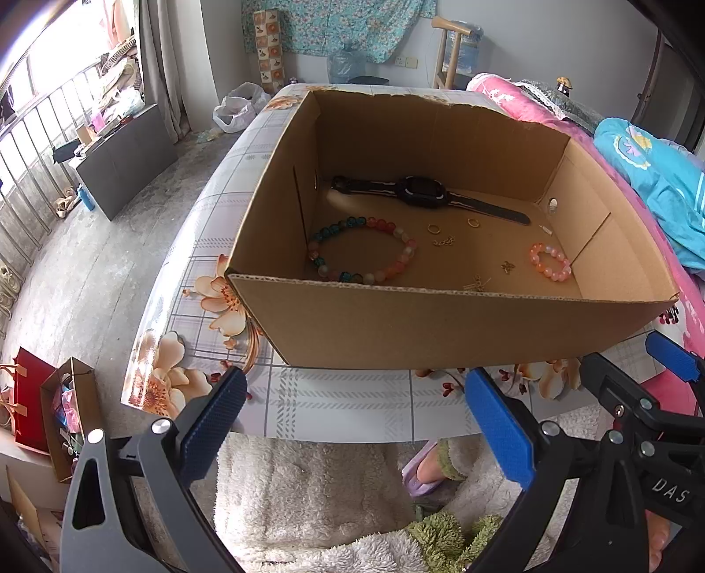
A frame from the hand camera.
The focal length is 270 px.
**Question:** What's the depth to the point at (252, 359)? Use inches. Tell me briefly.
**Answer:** Around 7.2 inches.

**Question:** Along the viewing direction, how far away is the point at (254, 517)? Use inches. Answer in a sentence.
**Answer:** I'd say 5.3 inches.

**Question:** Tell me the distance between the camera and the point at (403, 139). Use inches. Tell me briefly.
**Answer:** Roughly 9.1 inches.

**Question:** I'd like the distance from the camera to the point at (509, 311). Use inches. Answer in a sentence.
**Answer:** Its depth is about 3.7 inches.

